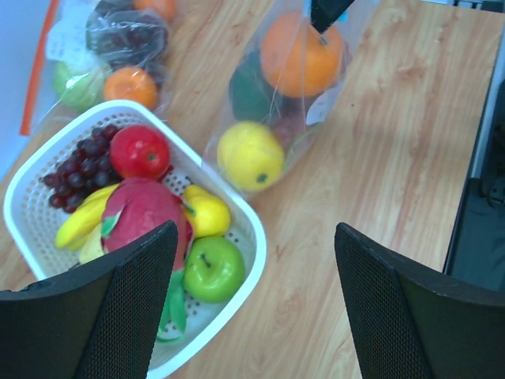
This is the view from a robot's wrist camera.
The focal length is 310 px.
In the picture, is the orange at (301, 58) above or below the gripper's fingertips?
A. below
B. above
B. above
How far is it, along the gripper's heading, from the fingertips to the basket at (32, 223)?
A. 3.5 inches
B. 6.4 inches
B. 6.4 inches
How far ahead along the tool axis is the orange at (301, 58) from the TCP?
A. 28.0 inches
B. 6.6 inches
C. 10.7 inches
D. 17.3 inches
B. 6.6 inches
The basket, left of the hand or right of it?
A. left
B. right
A. left
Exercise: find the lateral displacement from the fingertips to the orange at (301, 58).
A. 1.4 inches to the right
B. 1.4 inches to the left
A. 1.4 inches to the right
